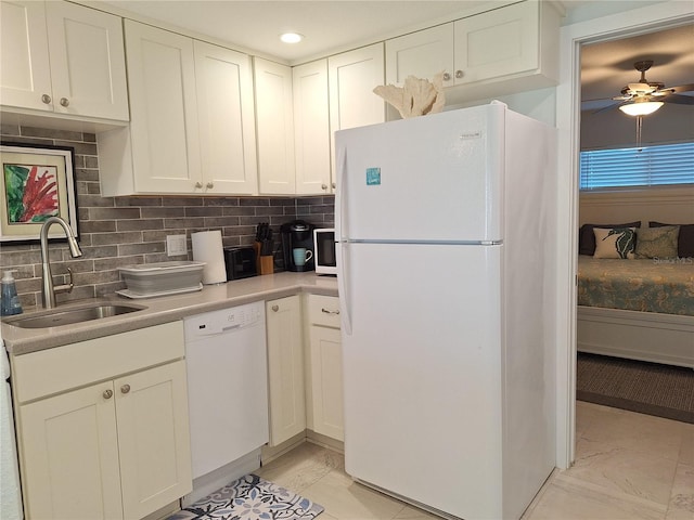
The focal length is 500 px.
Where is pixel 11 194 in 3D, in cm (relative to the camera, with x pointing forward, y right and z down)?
(217, -147, -29)

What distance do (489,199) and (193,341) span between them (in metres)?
1.38

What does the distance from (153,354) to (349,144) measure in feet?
3.95

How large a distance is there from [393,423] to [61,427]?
1289 millimetres

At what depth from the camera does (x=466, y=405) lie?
195cm

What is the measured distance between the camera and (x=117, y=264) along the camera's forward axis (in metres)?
2.55

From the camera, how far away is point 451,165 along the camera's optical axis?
1.87 m

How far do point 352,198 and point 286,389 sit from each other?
1.12 metres

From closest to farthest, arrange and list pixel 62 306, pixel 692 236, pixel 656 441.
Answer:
1. pixel 62 306
2. pixel 656 441
3. pixel 692 236

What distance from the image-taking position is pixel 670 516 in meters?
2.08

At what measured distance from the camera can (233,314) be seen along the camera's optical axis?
2.33 m

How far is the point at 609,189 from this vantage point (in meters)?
5.82

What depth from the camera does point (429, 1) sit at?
224cm

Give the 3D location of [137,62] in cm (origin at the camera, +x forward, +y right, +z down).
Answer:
(229, -97, -91)

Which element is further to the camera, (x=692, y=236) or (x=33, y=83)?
(x=692, y=236)

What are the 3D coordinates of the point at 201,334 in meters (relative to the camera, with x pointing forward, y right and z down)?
(2.20, -0.65, 0.33)

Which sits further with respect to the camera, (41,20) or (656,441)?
(656,441)

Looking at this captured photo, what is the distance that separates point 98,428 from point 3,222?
102cm

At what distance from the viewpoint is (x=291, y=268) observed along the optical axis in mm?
3316

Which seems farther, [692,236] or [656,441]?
[692,236]

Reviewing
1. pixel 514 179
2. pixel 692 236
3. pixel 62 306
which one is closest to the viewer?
pixel 514 179

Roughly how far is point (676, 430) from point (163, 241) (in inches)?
121

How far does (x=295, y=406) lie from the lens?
2.70 metres
